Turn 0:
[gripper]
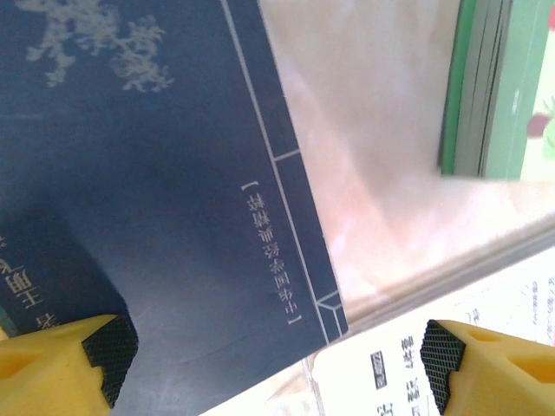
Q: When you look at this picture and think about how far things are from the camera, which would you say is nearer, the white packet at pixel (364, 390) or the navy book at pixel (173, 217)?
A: I'd say the navy book.
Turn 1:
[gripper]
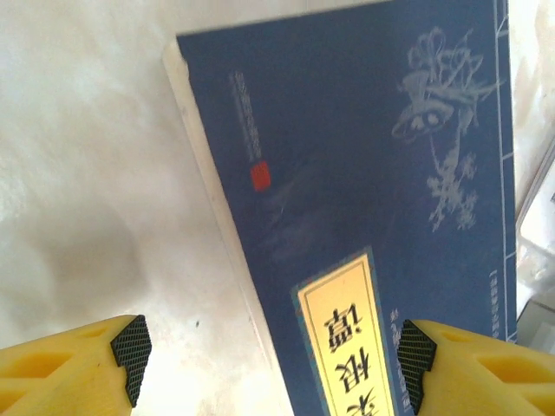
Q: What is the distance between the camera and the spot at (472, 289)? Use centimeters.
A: I'd estimate 15.6 centimetres.
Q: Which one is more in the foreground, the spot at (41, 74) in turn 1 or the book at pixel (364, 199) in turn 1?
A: The spot at (41, 74) in turn 1, by the look of it.
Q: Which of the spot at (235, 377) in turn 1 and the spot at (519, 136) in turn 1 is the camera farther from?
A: The more distant is the spot at (519, 136) in turn 1.
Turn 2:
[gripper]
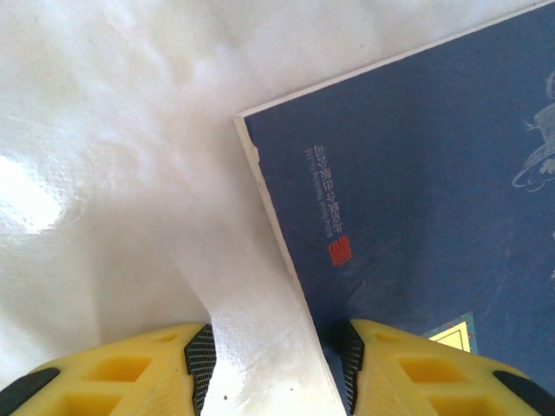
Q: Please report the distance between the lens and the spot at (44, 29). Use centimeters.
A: Close to 6.3 centimetres.
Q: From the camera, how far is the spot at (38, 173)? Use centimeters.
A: The camera is 6.9 centimetres from the spot at (38, 173).
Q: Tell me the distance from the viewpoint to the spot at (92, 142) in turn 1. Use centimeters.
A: Somewhere near 9.3 centimetres.
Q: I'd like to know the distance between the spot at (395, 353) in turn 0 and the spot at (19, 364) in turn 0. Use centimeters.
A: Best guess: 12.8 centimetres.
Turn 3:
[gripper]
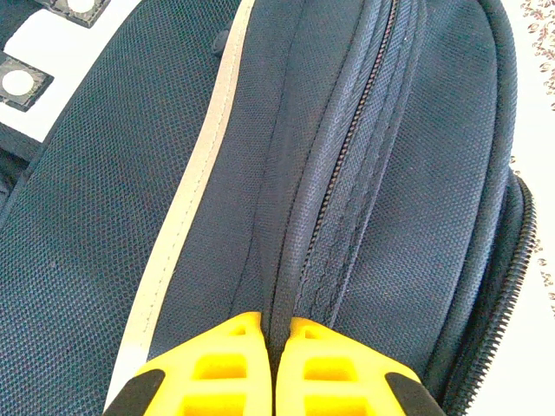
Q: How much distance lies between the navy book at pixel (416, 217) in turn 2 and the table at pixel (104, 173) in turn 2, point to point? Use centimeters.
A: The distance is about 7.1 centimetres.
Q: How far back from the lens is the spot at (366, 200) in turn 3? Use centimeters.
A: 8.5 centimetres or so.
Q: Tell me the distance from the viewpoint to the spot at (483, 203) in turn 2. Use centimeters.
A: Its depth is about 8.5 centimetres.
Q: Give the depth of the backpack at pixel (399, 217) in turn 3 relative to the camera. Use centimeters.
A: 9.2 centimetres from the camera.
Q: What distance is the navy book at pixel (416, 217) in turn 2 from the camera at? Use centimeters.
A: Roughly 8.1 centimetres.
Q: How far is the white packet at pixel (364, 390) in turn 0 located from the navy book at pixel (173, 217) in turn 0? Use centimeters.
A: Roughly 10.9 centimetres in a straight line.
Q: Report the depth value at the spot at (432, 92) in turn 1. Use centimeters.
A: Looks like 12.1 centimetres.
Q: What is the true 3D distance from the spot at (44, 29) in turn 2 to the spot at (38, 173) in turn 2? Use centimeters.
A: It comes to 2.7 centimetres.
